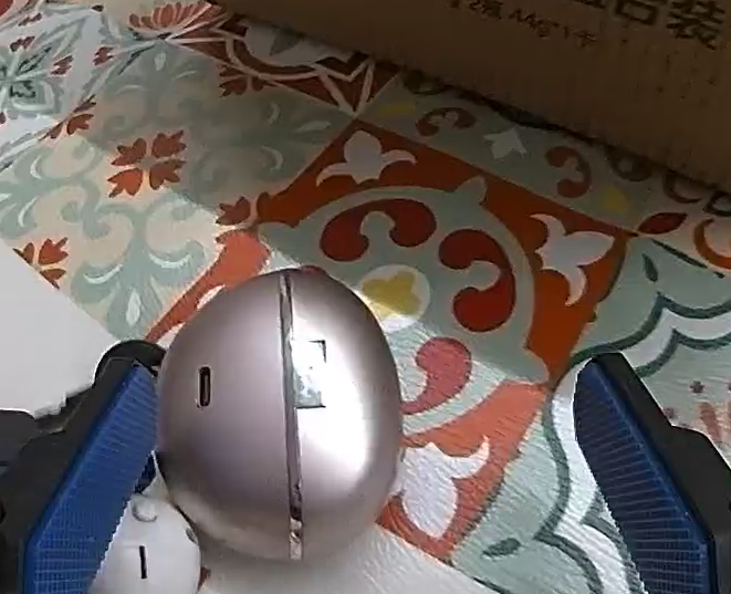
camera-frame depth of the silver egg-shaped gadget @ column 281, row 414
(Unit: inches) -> 4.9 in
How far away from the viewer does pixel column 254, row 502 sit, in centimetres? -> 12.0 cm
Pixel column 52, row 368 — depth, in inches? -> 6.6 in
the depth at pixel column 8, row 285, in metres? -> 0.182 m
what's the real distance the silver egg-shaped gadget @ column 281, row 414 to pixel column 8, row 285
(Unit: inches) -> 4.3 in
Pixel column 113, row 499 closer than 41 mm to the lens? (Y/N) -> N
